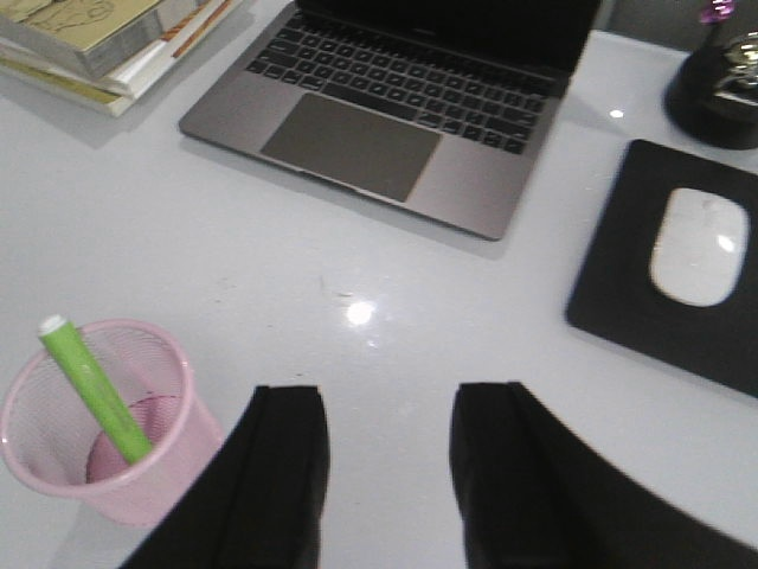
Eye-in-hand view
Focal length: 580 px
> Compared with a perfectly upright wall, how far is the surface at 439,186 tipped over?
89°
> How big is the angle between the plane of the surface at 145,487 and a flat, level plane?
86°
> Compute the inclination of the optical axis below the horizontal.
58°
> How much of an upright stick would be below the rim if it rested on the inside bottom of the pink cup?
0.09m
